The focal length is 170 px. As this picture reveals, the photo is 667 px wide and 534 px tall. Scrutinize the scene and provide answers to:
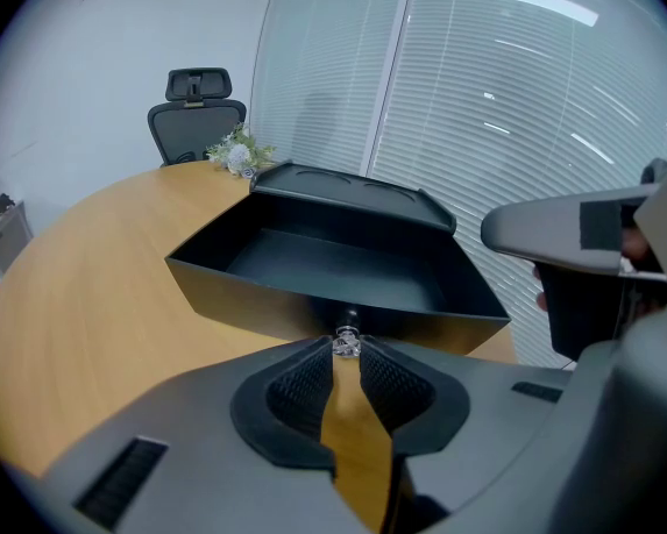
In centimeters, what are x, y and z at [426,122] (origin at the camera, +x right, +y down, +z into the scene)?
(28.8, -45.5, 40.4)

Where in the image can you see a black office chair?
(199,111)

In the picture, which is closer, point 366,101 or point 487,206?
point 487,206

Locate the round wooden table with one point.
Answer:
(79, 297)

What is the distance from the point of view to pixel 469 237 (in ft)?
1.520

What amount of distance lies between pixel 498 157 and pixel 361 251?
1.702ft

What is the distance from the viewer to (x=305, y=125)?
74.1cm

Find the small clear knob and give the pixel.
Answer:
(348, 339)

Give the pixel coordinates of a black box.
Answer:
(353, 190)

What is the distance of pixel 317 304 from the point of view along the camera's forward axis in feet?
0.354

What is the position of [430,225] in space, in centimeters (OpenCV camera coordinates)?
(10.8, -4.6, 17.5)

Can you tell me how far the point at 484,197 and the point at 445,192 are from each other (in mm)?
124

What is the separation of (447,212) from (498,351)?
17.4cm

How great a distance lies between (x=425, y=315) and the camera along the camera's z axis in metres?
0.102

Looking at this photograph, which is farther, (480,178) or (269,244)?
(480,178)

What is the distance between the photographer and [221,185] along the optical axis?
347 mm

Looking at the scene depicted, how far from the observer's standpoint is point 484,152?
1.087 ft

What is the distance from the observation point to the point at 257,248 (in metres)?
0.178

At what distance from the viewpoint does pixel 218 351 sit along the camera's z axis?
11.0cm

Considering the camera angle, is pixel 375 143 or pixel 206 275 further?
pixel 375 143

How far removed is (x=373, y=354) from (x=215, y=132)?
119.6cm
